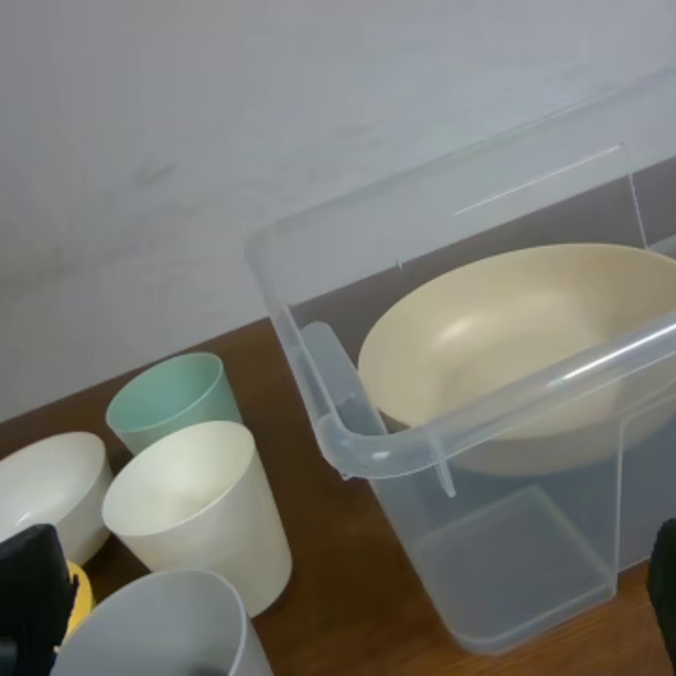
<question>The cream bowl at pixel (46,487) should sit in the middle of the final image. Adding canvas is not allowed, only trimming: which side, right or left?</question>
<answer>right</answer>
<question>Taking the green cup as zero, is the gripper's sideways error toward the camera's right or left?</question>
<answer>right</answer>
